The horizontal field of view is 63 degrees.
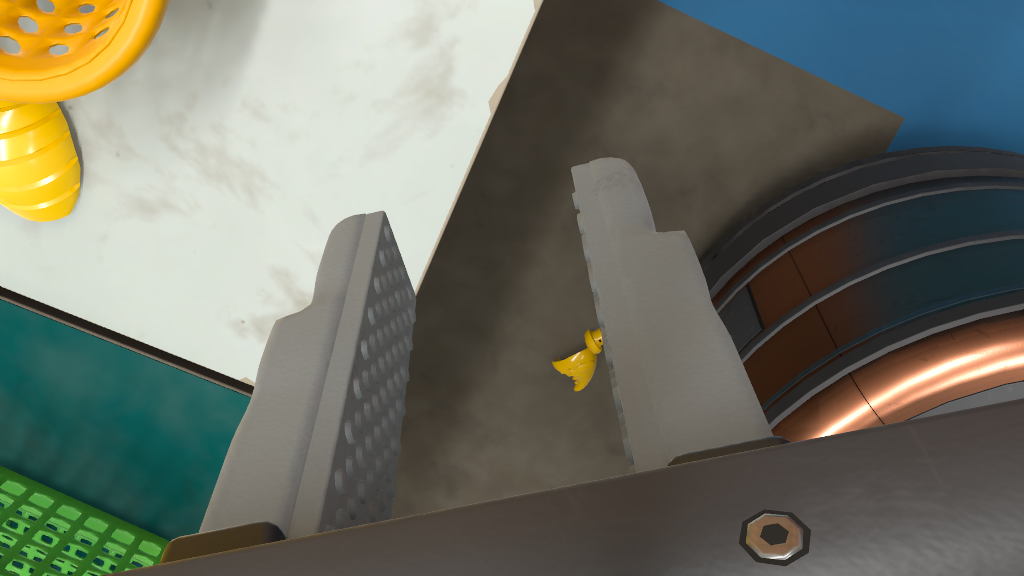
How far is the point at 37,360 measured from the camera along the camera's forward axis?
0.341m

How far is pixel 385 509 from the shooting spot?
11.0 cm

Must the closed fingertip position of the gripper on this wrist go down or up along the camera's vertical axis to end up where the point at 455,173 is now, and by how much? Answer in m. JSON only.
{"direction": "up", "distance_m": 0.030}

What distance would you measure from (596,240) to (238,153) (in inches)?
8.08

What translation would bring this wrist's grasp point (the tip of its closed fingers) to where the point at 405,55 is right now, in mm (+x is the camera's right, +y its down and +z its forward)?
(-31, -66, 120)

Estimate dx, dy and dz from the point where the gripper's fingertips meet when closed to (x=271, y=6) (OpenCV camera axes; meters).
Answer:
(-0.073, -0.080, 0.116)

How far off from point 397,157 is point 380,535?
232 mm

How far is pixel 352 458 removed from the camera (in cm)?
10.1

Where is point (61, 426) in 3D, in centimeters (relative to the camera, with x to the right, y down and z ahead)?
(-19.2, 5.9, 35.6)

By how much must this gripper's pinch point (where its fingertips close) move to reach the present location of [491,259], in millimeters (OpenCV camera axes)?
(-22, -27, 929)

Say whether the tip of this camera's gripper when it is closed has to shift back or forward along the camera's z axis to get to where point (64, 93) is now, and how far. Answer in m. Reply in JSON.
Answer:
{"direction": "forward", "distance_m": 0.072}

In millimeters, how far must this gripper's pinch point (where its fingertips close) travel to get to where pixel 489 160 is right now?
880

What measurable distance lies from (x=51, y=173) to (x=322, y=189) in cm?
9.3

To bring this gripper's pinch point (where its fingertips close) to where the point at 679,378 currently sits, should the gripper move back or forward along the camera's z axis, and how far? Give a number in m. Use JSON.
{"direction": "back", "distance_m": 0.060}

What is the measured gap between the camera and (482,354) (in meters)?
1.149

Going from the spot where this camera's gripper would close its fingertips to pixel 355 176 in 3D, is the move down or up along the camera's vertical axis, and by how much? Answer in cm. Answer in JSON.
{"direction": "up", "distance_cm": 2.9}

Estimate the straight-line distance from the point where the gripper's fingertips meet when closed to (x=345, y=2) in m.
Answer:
0.148

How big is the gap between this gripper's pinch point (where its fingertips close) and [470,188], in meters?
0.895

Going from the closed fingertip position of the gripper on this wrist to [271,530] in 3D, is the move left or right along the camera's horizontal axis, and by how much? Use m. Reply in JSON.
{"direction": "left", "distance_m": 0.020}

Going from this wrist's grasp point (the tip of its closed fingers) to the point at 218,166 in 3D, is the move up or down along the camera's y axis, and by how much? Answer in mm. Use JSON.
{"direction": "up", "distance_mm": 33}
